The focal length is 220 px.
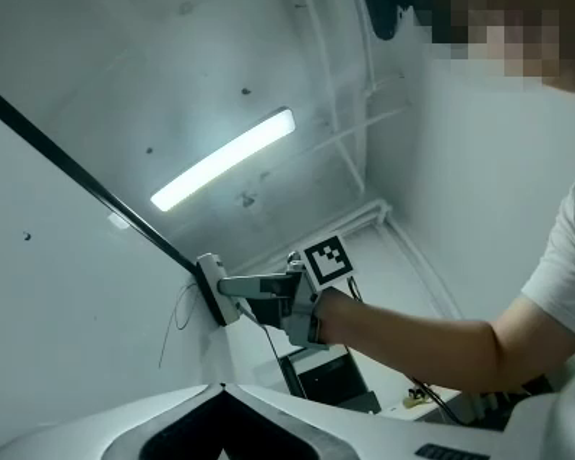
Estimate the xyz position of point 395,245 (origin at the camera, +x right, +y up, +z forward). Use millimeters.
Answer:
(1436, -164, 2954)

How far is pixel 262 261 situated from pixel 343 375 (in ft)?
5.79

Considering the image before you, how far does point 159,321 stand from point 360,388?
294.4cm

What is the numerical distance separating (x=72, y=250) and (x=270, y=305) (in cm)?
29.1

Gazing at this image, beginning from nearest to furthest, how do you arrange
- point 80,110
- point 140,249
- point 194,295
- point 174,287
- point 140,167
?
point 140,249 → point 174,287 → point 194,295 → point 80,110 → point 140,167

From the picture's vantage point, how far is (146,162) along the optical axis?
1915mm

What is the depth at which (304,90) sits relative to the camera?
2199 mm

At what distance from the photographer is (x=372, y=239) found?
311.0cm

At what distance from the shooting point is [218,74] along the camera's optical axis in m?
1.74

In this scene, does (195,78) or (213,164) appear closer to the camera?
(213,164)

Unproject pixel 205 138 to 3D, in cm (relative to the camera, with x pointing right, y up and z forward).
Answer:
(-77.4, 96.4, 209.5)

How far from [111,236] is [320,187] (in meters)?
3.17

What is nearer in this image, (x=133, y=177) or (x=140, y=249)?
(x=140, y=249)

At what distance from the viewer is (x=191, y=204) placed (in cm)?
249.3

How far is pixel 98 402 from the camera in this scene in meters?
0.06

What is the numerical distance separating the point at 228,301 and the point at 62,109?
219.6 cm

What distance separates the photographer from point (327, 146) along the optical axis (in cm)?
281.0

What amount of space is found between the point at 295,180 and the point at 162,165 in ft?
5.39

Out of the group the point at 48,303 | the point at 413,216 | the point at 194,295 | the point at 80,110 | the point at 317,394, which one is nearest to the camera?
the point at 48,303

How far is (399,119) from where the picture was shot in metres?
2.38

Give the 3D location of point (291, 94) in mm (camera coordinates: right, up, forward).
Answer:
(96, 1375, 2182)

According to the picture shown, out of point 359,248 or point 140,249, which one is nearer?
point 140,249

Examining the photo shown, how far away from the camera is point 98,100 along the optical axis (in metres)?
1.30
